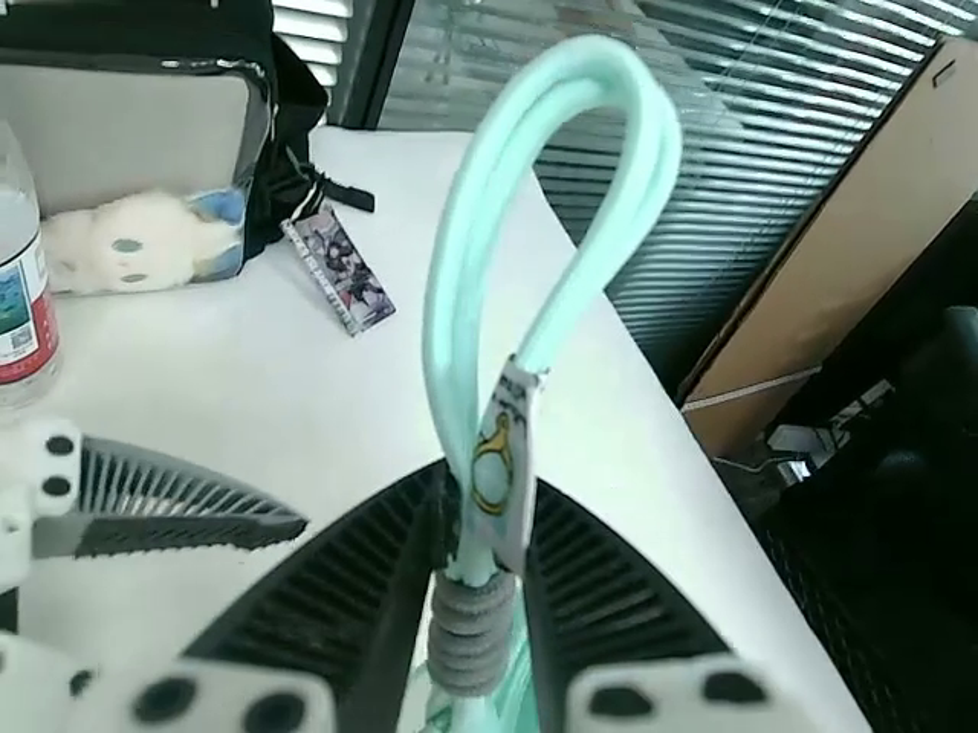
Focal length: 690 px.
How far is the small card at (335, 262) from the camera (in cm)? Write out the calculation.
Physical size ≈ 9.6 cm
Opposite edges: (306, 218), (375, 324)
Size in the image = √((375 - 306)² + (324 - 218)²) = 126 px
Distance from the camera = focal length · physical size / size in the image = 690 · 9.6 / 126 = 52.6 cm
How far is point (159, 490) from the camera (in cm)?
18.0
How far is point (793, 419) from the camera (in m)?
1.530
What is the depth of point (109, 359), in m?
0.432
